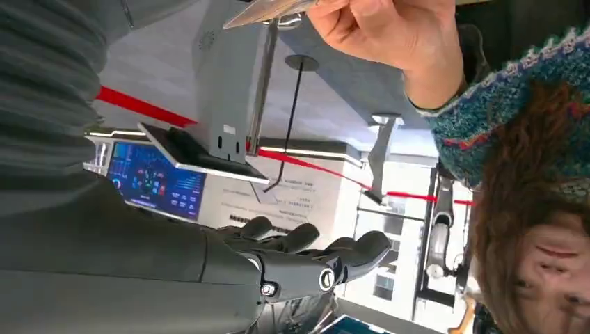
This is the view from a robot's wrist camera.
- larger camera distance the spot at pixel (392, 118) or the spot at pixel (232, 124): the spot at pixel (392, 118)
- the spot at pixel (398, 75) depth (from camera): 7.8 feet
